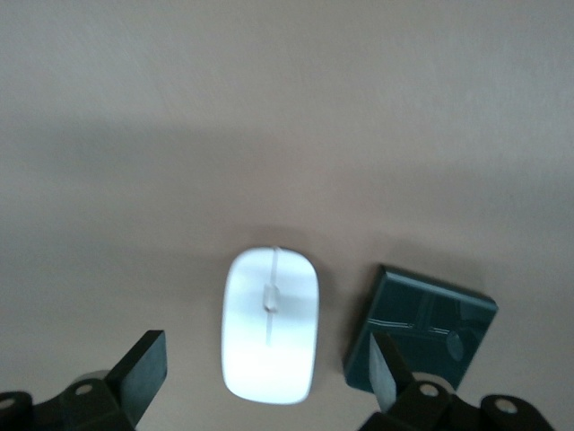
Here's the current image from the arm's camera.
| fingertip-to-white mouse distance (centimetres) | 4 |
